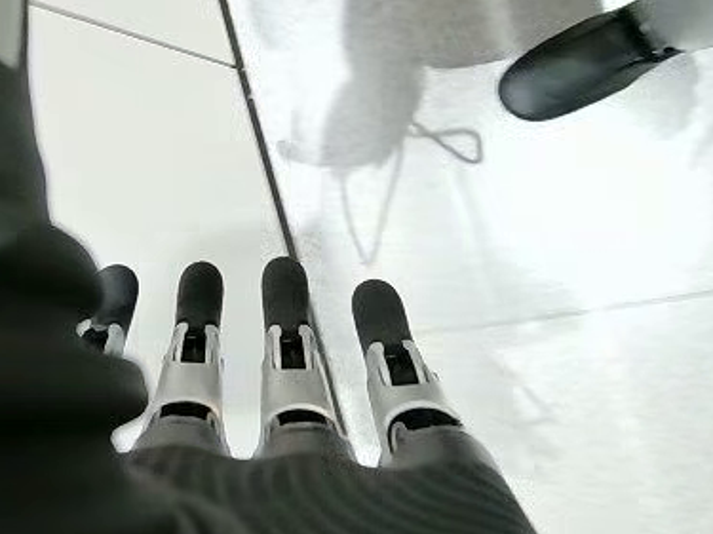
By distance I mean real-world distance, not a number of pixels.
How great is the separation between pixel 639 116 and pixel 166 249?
1.430ft

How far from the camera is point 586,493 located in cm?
65.2

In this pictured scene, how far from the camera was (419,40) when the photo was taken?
23.31 inches

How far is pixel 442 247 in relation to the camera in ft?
2.04

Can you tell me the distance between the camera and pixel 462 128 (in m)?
0.60

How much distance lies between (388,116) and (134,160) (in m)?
0.32

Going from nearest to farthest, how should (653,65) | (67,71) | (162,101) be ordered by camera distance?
(67,71), (162,101), (653,65)

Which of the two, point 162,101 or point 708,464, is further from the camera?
point 708,464

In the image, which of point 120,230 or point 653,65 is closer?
point 120,230

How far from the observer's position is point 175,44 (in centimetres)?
43.3

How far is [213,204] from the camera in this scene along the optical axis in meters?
0.45

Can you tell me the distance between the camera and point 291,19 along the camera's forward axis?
59.9cm

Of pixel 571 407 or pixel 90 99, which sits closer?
pixel 90 99

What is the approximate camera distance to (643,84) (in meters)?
0.58

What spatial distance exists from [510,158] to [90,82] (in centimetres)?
40.9

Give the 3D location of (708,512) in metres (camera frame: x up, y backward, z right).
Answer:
(-0.197, -0.645, 0.283)

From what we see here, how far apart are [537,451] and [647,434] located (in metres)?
0.09

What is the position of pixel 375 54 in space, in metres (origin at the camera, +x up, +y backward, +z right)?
(0.214, -0.598, 0.021)

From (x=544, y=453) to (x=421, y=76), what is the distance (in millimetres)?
364

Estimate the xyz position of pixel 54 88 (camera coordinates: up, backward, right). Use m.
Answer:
(0.092, -0.282, -0.157)

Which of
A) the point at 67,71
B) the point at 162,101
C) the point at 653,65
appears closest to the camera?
the point at 67,71

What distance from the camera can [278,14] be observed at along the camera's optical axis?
59.9 centimetres

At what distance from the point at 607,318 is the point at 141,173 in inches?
17.57
